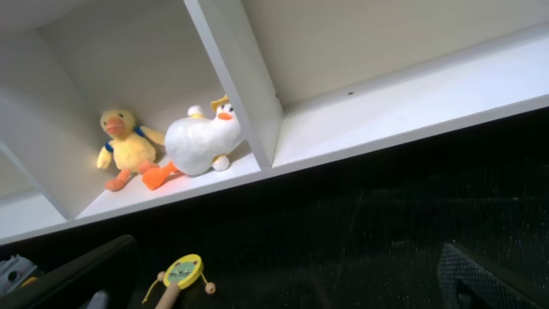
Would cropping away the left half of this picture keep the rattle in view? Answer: No.
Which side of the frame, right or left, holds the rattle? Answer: Left.
